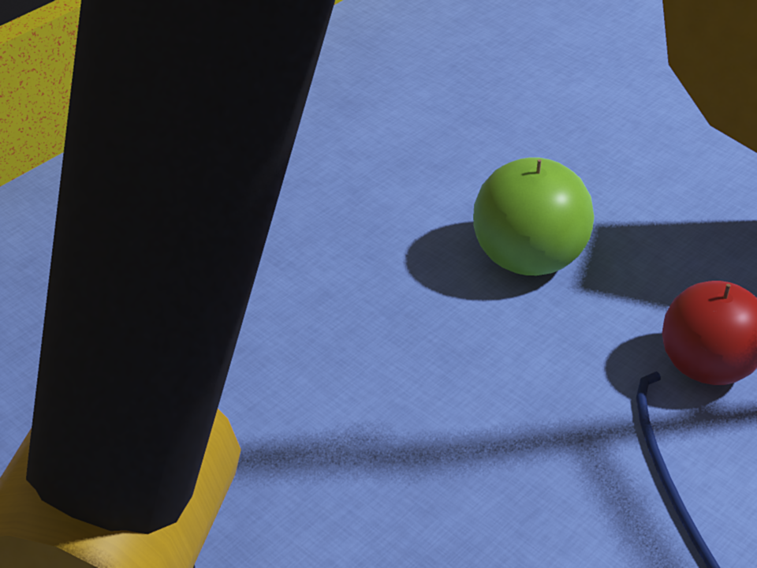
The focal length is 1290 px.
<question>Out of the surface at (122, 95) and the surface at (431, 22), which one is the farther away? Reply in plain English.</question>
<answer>The surface at (431, 22), I'd say.</answer>
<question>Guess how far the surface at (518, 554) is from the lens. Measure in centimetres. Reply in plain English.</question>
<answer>70.8 centimetres from the camera.</answer>
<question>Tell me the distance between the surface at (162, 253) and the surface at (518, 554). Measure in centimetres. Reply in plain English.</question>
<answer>Roughly 39.8 centimetres.</answer>
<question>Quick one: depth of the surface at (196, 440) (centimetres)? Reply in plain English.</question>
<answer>The surface at (196, 440) sits about 46.0 centimetres away.</answer>
